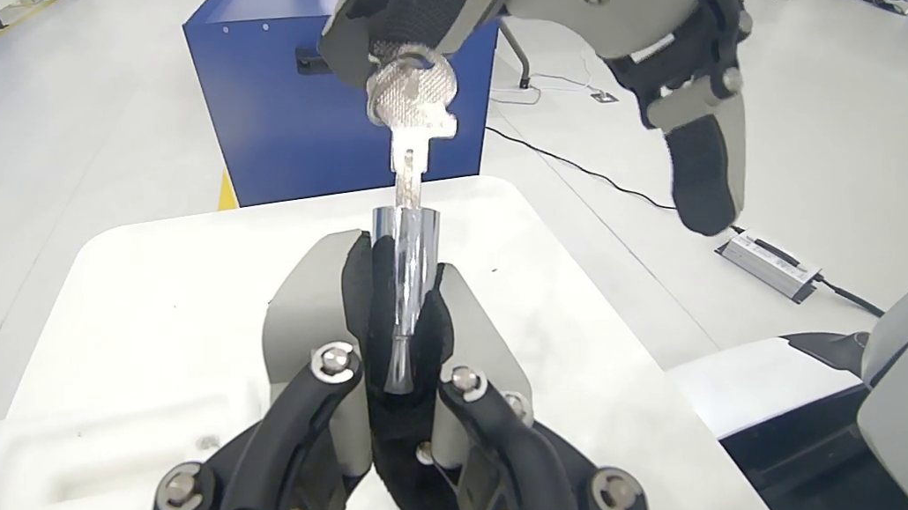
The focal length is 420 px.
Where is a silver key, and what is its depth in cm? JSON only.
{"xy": [412, 92], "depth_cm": 12.3}
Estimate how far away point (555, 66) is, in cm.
274.1
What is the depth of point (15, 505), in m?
0.273
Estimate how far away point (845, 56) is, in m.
3.026
